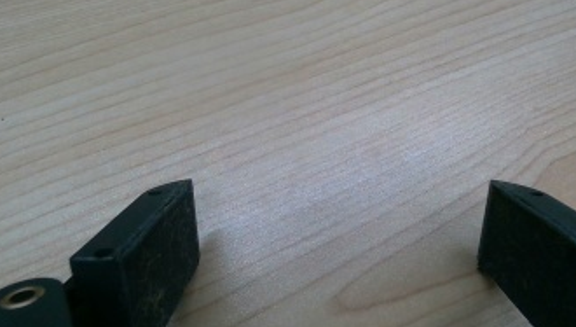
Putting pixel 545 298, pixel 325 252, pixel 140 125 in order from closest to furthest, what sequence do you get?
pixel 545 298 < pixel 325 252 < pixel 140 125

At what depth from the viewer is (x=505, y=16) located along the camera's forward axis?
151 millimetres

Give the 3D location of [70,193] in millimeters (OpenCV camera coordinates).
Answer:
(-66, 9, 117)

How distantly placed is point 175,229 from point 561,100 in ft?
0.436

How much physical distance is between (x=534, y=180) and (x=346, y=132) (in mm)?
60

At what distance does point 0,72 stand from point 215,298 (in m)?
0.118

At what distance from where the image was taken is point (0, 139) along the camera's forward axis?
0.128m

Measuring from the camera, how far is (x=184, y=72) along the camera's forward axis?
140 millimetres

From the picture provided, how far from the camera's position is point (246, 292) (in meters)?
0.100

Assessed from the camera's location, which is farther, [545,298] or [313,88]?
[313,88]

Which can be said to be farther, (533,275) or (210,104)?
(210,104)

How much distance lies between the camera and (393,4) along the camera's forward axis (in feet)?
0.513

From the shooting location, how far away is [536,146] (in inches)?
4.70

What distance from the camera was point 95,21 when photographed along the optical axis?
0.155m

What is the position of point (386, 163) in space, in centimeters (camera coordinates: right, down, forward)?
(3.1, 0.0, 11.8)

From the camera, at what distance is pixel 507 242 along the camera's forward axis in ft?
0.260

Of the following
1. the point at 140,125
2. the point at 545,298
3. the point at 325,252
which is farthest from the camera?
the point at 140,125

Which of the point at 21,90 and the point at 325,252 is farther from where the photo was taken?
the point at 21,90

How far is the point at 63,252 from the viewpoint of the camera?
107 millimetres

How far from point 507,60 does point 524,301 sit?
9.8cm

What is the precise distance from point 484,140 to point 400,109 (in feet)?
0.095

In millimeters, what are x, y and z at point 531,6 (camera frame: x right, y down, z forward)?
(100, -64, 154)

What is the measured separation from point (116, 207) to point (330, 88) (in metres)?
0.080
